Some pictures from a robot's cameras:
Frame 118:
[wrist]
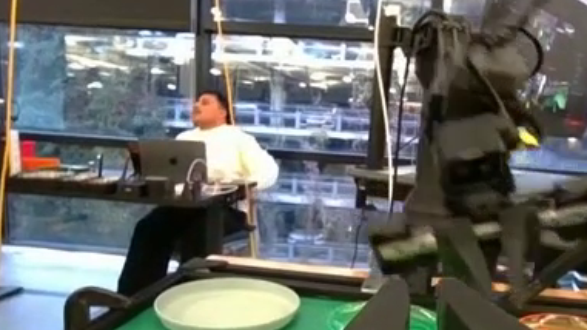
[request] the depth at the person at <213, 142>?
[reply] 8.1 feet
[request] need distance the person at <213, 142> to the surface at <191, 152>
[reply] 0.8 feet
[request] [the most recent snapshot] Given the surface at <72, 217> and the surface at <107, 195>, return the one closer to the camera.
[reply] The surface at <107, 195>
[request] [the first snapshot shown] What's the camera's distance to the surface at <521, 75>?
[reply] 1.3 feet
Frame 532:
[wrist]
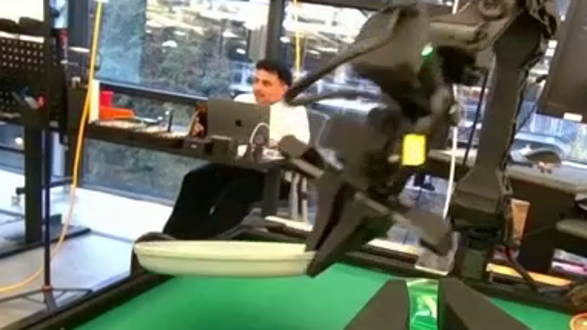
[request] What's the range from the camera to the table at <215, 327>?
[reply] 1.7 feet
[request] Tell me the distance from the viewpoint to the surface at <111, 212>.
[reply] 11.0 feet
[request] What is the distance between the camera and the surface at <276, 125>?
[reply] 7.5 feet
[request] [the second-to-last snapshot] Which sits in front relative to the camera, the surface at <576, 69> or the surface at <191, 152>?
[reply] The surface at <576, 69>
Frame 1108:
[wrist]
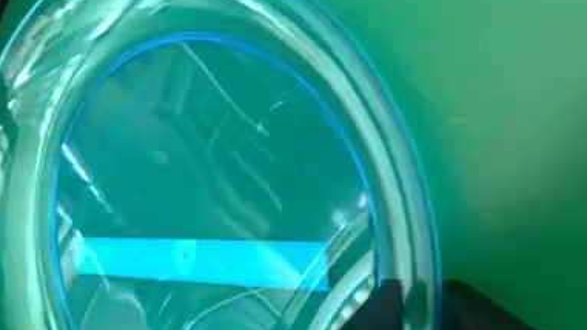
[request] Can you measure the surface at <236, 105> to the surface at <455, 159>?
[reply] 0.2 feet
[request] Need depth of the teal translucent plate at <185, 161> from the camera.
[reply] 0.4 feet
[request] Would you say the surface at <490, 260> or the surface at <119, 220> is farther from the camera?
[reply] The surface at <119, 220>
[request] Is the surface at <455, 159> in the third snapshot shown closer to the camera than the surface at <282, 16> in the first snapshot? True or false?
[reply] True
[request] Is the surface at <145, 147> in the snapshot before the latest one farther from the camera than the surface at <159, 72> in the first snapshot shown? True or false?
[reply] False
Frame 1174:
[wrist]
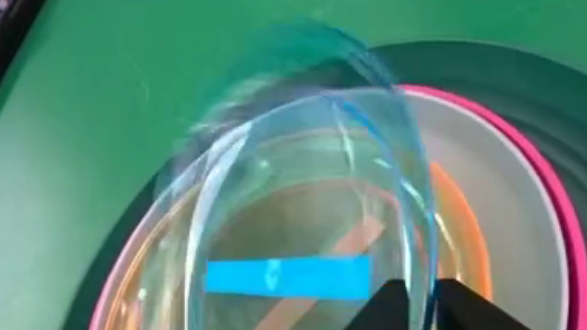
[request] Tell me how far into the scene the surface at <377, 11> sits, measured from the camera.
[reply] 1.0 feet
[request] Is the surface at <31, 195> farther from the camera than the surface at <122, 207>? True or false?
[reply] True
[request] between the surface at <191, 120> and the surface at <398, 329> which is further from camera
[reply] The surface at <191, 120>
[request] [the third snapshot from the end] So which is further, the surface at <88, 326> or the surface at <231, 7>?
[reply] The surface at <231, 7>
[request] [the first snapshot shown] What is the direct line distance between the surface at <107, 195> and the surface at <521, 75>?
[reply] 6.3 feet
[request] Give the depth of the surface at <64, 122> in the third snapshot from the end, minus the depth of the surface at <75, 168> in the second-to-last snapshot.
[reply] 6.8 feet
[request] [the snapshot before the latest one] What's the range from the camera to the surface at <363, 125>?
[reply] 0.3 feet
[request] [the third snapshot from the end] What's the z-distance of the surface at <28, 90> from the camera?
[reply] 7.2 feet
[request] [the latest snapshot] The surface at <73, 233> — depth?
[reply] 1.1 feet
